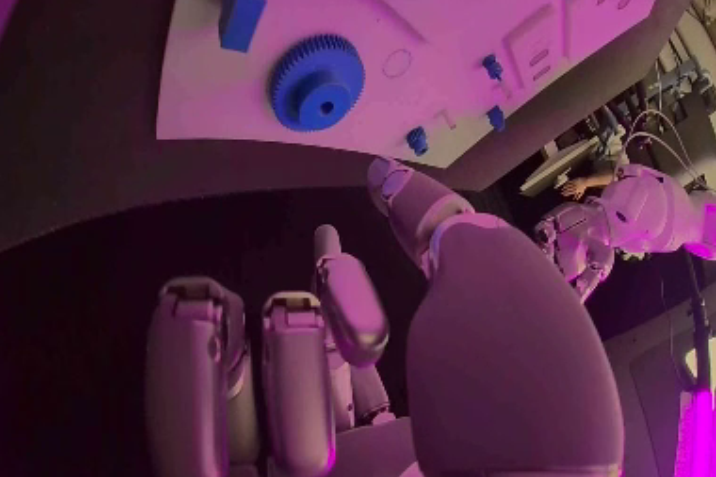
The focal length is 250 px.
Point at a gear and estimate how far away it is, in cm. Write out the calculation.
Pixel: (319, 83)
Endpoints: (315, 36), (315, 131)
Apparent size = 131 - 36 = 95 px
Real size ≈ 4.9 cm
Distance from the camera = focal length · real size / apparent size = 250 · 4.9 / 95 = 12.9 cm
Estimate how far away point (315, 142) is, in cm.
20.0
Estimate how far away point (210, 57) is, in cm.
8.9
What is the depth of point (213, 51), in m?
0.09
